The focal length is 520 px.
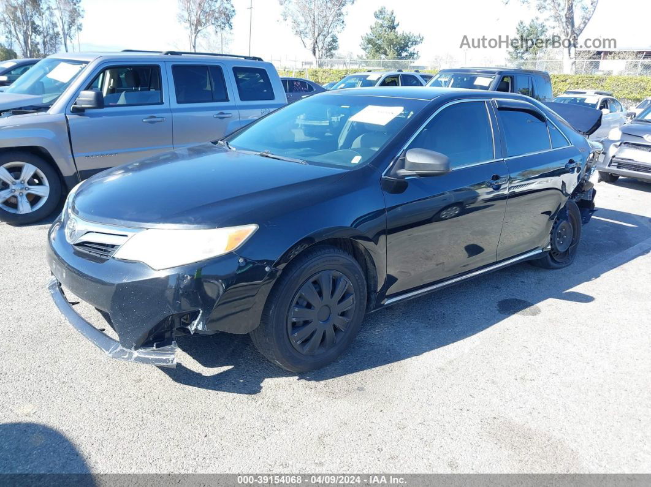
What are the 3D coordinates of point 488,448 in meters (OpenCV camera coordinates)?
(0.81, 1.02, 2.57)

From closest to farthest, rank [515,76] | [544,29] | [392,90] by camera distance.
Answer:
[392,90]
[515,76]
[544,29]

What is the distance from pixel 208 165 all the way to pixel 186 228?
962mm

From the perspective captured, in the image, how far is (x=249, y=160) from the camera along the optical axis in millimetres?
3543

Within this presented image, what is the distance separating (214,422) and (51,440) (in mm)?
762

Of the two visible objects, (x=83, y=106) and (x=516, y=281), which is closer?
(x=516, y=281)

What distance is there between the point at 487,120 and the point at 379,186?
1.40 metres

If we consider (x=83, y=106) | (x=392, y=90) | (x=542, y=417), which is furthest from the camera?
(x=83, y=106)

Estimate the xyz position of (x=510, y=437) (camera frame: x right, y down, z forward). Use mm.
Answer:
(953, 999, 2668)

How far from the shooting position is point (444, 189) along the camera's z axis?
357 centimetres

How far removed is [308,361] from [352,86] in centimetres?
1347

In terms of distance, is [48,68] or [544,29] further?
[544,29]

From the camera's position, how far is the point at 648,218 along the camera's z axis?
290 inches

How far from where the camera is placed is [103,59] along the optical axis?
6.08 m

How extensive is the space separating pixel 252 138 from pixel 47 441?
2528mm

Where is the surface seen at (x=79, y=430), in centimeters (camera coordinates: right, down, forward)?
(-121, 92, 254)

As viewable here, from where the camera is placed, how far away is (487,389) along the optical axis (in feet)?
10.1

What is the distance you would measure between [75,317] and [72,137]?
3.66 meters

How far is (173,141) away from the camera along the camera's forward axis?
6.67 m

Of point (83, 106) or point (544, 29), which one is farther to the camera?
point (544, 29)

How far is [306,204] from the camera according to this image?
9.55 feet

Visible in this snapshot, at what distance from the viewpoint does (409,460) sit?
246 cm

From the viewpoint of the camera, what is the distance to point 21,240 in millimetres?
5285
